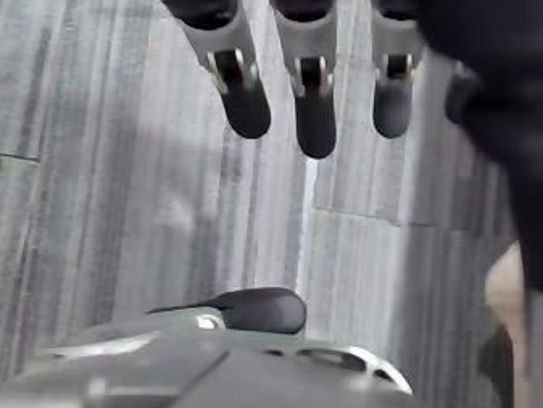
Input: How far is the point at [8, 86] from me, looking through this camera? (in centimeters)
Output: 55.2 cm
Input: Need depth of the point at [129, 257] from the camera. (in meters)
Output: 0.531 m
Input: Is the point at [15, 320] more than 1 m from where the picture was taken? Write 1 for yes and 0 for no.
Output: 0
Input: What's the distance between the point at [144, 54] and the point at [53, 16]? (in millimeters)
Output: 96 mm
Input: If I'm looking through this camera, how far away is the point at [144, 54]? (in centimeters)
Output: 56.9 cm
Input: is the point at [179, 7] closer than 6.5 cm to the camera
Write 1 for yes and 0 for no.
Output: 0
